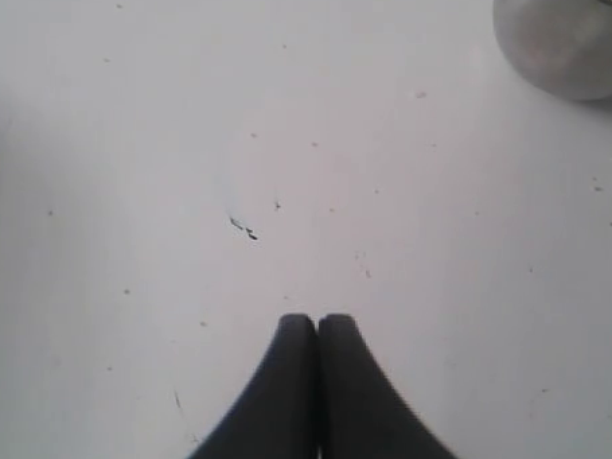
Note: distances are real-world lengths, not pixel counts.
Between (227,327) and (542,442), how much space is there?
0.399ft

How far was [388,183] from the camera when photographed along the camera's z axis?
27.0 centimetres

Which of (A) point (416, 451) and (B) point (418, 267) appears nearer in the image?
(A) point (416, 451)

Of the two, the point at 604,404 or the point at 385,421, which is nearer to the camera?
the point at 385,421

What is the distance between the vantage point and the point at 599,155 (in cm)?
27.0

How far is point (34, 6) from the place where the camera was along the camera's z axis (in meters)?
0.294

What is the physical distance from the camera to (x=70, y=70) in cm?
28.6

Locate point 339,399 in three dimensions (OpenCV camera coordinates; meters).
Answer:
(0.004, 0.022, 0.088)

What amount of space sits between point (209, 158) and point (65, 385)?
10.3cm

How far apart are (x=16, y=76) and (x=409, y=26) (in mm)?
173

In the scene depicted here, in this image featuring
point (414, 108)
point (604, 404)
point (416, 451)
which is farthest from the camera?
point (414, 108)

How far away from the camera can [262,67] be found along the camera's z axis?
283 mm

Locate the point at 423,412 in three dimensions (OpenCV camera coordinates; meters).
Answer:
(0.043, 0.067, 0.248)

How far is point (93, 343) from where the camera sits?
0.258 m

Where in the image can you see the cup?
[611, 8]

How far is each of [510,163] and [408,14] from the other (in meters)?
0.080

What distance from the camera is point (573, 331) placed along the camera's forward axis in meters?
0.254

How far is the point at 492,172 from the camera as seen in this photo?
0.883ft
